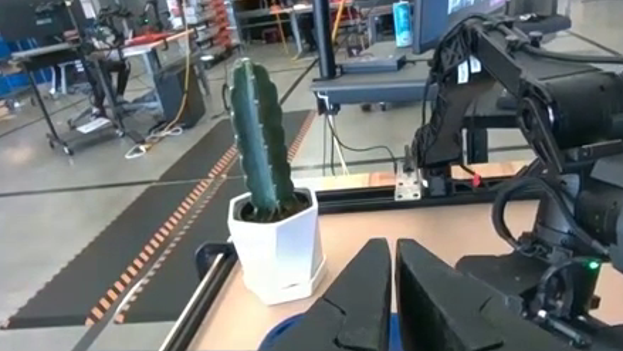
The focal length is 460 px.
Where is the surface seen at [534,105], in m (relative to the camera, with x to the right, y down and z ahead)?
(0.178, -0.055, 0.352)

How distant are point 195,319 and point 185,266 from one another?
199.3 centimetres

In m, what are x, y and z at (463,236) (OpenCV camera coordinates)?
(0.268, 0.108, 0.790)

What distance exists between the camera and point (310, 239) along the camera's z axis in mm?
691

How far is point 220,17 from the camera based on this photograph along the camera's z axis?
6.422 m

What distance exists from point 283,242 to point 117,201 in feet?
10.927

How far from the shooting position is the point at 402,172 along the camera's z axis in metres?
1.018

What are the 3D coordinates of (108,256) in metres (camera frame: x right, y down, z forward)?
(-1.224, 0.493, 2.890)

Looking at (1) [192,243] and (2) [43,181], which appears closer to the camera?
(1) [192,243]

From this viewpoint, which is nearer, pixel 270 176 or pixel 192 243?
pixel 270 176

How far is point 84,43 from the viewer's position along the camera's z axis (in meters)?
5.211

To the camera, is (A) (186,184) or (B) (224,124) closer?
(A) (186,184)

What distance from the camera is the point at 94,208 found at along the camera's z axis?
3601 mm

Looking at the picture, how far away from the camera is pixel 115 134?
537.8 centimetres

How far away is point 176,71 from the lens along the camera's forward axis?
5.449 m

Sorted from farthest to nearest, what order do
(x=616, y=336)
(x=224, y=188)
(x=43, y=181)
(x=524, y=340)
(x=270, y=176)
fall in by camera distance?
(x=43, y=181) > (x=224, y=188) > (x=270, y=176) > (x=616, y=336) > (x=524, y=340)

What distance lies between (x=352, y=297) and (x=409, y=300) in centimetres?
1.6

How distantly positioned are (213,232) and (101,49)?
11.107ft

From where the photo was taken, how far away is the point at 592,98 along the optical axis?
0.332 meters

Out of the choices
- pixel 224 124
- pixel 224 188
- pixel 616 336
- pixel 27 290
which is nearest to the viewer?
pixel 616 336

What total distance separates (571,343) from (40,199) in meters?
4.388

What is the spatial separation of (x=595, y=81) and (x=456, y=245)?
18.73 inches

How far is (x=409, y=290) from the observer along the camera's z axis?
8.4 cm
